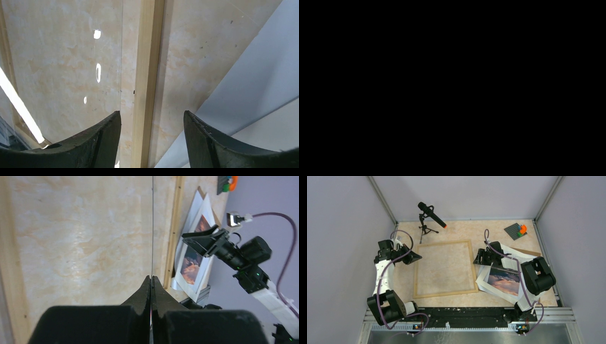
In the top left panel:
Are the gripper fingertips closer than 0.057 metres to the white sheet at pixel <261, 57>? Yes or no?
no
